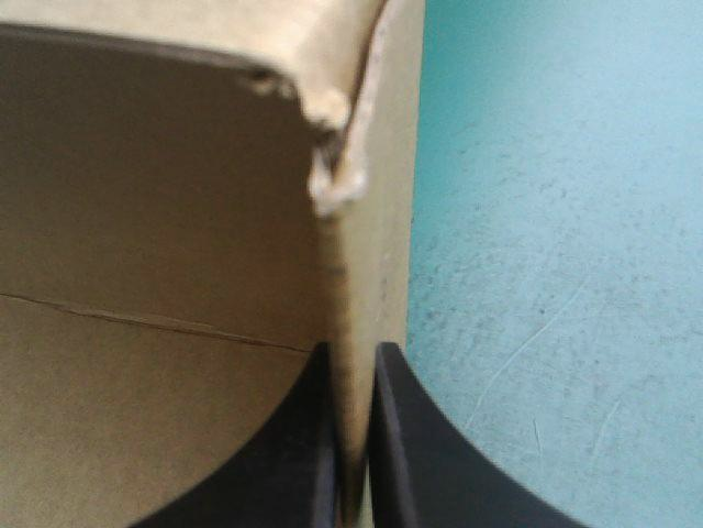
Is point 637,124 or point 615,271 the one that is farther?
point 637,124

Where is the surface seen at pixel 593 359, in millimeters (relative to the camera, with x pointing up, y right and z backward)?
(-54, 109, -244)

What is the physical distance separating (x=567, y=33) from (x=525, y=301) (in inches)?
7.73

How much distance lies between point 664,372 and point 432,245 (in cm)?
11.7

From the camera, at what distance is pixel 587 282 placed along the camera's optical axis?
0.264 m

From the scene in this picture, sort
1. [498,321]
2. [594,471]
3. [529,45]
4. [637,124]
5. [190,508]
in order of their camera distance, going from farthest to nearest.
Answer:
1. [529,45]
2. [637,124]
3. [498,321]
4. [594,471]
5. [190,508]

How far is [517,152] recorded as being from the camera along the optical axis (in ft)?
1.014

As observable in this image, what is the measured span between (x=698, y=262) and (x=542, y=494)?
0.443 feet

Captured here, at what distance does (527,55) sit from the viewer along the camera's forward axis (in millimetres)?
349

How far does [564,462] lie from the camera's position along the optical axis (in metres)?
0.223

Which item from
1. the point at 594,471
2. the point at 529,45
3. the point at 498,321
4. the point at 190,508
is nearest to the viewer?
the point at 190,508

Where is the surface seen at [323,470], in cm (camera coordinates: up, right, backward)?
(-3.1, -0.4, -7.2)

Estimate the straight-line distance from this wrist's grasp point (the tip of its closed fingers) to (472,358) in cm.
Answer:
14.1

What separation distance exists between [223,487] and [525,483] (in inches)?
7.46

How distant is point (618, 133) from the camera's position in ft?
1.011

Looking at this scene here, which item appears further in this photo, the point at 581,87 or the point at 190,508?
the point at 581,87

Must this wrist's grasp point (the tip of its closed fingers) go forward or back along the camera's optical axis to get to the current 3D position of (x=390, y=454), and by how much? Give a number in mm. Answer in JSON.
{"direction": "back", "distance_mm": 45}

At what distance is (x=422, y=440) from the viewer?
8.0 cm

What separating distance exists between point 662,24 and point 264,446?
0.383 meters

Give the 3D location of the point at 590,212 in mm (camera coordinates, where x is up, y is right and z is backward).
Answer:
(13, 125, -283)

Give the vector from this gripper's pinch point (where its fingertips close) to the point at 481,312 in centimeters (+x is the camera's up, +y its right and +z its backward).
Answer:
(-0.4, 6.2, -13.9)

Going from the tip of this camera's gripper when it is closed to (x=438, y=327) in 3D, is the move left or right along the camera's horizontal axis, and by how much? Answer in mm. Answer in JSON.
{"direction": "right", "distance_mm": 41}

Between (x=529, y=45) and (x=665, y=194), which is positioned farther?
(x=529, y=45)

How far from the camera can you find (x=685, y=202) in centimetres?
28.0

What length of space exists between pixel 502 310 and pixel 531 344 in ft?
0.066

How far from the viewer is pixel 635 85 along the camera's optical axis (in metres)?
0.325

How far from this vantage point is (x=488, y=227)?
0.285 meters
